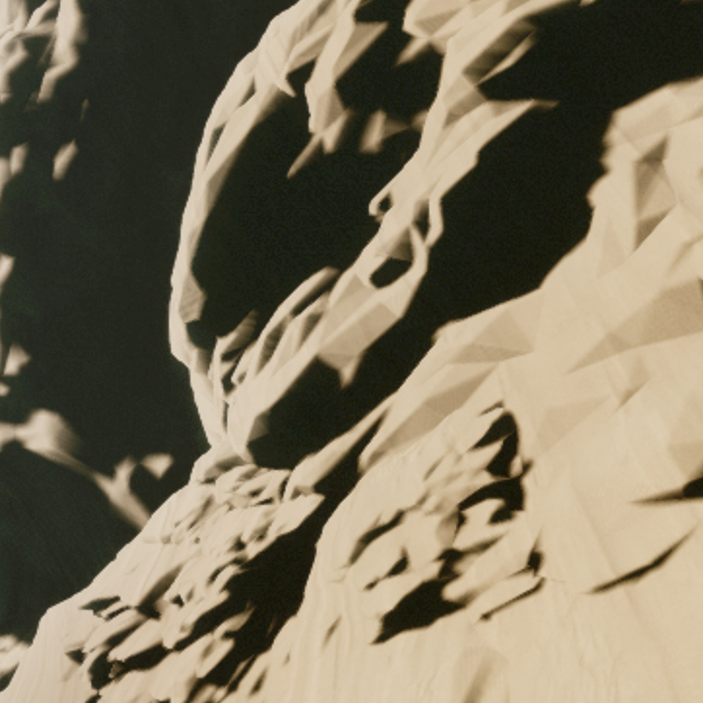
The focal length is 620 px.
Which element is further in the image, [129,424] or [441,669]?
[129,424]

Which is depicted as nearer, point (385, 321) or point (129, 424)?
point (385, 321)

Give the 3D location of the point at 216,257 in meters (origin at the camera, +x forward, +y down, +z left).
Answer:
(18.30, -2.81, 3.95)

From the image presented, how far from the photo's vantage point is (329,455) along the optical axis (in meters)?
15.6

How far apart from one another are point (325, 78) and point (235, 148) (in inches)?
132

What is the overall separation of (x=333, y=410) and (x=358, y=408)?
27.3 inches

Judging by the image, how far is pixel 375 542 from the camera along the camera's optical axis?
12.9 meters

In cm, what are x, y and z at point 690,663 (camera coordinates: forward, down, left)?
(748, 370, -405)

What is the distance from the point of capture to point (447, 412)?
1373cm

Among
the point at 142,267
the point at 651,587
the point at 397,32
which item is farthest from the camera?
the point at 142,267

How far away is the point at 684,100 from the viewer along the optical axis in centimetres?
1086

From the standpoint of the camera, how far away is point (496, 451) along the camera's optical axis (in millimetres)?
12046

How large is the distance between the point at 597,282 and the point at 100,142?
92.6ft

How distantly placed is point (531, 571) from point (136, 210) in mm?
28619

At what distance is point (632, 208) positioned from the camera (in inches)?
447

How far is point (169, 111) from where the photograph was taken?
104 ft

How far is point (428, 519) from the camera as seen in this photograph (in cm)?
1199

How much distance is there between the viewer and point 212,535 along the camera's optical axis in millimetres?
17225

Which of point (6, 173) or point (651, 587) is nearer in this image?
point (651, 587)

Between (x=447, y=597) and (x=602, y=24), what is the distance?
11.2 m

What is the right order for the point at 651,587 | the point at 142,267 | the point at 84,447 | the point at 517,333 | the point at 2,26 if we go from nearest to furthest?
the point at 651,587, the point at 517,333, the point at 84,447, the point at 142,267, the point at 2,26

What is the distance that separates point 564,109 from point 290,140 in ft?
24.9

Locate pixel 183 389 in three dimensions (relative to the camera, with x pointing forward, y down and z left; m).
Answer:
(33.43, 1.93, 8.89)
